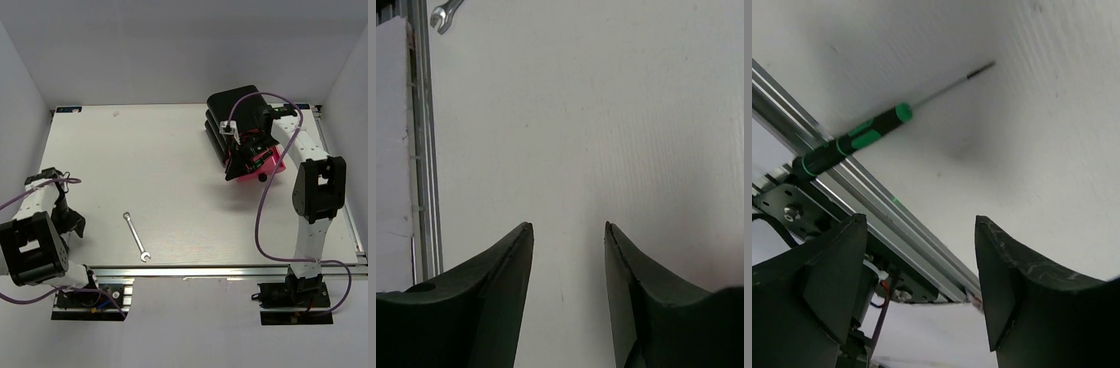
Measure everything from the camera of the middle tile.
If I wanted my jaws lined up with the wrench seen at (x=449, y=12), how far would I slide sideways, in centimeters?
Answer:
left: 15.2
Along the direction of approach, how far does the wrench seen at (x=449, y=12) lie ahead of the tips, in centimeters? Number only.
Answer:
32.1
